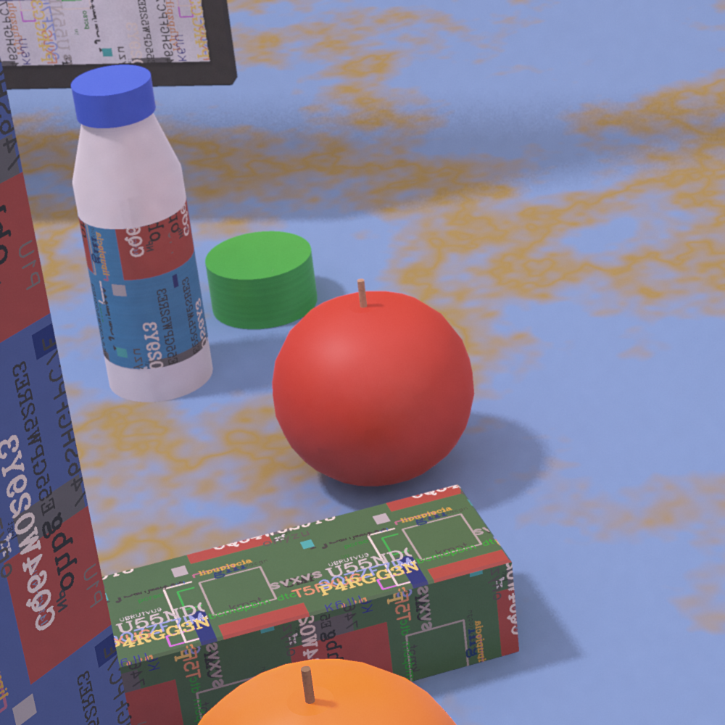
Along the viewing direction, how far away is the cap located at x=261, y=280? 0.878 metres
how far past the surface at x=40, y=566 is the surface at x=98, y=185, depth-wise 0.349 metres
How far away does the bottle located at x=138, y=239 sit from the point where this was shot? 0.811 metres
What's the depth of the surface at x=333, y=462 in this frame? 0.750 metres
Looking at this photo, what's the depth of the surface at x=312, y=203? 0.993 metres
